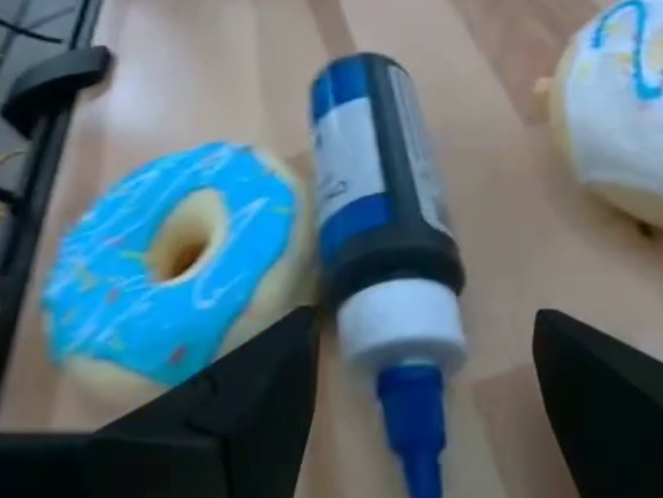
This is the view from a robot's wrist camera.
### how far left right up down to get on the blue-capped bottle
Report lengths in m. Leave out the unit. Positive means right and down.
-0.01, -0.01

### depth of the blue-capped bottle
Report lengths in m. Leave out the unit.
0.11

